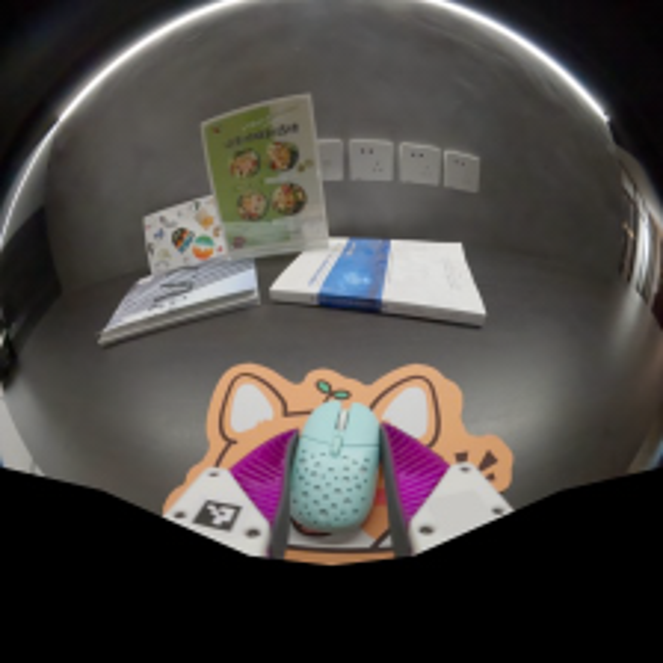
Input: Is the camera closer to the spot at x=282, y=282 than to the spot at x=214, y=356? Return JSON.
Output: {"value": false}
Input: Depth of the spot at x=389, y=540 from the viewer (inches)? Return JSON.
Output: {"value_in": 4.9}
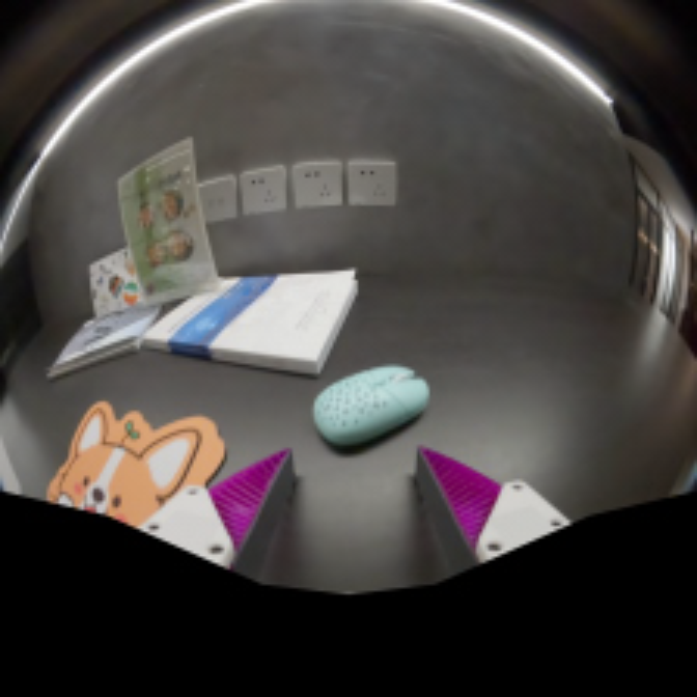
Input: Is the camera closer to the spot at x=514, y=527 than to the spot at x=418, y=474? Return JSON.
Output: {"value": true}
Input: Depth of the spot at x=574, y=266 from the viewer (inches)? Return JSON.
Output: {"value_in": 20.5}
